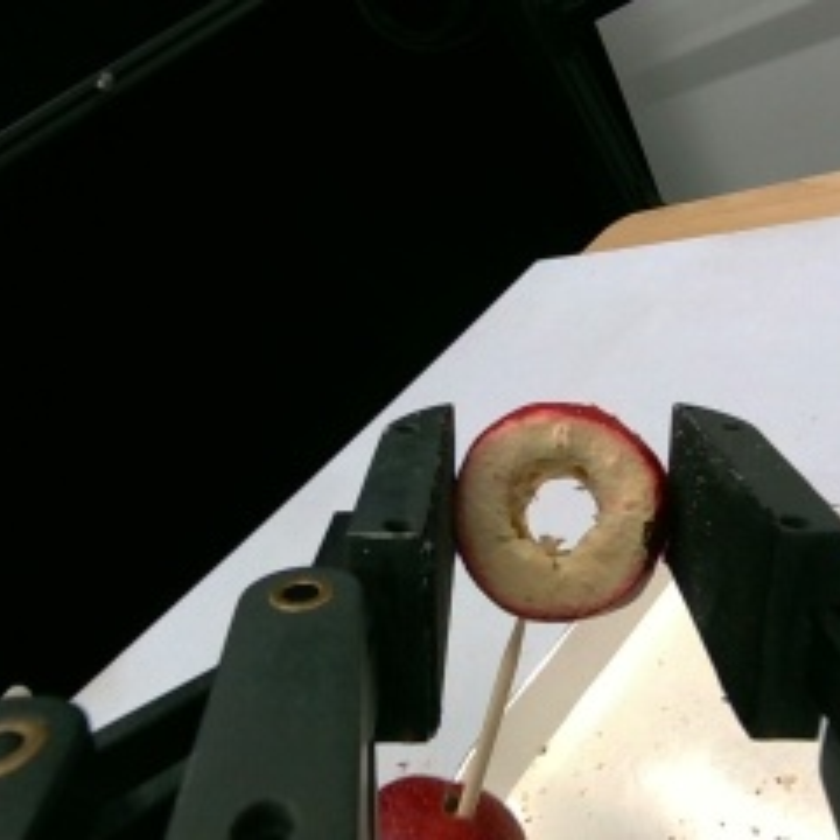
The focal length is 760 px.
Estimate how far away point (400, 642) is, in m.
0.07
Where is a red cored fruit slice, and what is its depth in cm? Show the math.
Pixel: (554, 442)
Opposite edges: (560, 404), (560, 621)
Size in the image = 621 - 404 = 217 px
Actual size ≈ 2.3 cm
Distance from the camera = focal length × actual size / size in the image = 760 × 2.3 / 217 = 8.1 cm
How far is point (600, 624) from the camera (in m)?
0.26
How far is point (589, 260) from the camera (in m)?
0.58
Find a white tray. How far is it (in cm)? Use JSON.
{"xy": [628, 761], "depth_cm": 22.5}
